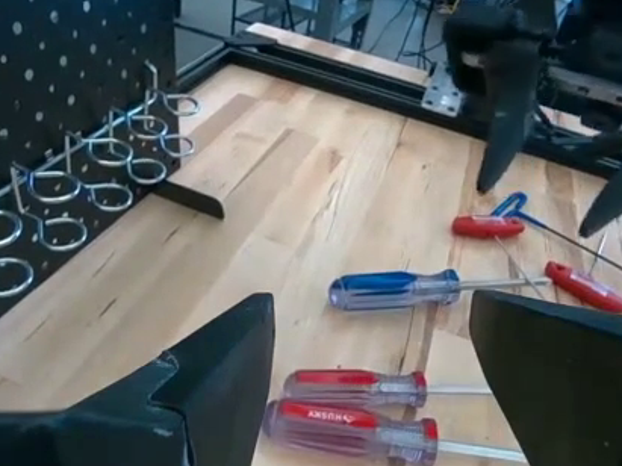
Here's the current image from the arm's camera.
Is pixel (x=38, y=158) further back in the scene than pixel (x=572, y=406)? Yes
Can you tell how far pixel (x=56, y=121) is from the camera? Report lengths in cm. About 30.3 centimetres
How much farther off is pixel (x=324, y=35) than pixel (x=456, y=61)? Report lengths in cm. About 189.1 centimetres
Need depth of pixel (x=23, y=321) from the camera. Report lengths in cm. About 34.6 centimetres
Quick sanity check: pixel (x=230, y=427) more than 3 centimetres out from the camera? Yes
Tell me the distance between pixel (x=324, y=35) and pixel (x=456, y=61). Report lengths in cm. About 204.5 centimetres
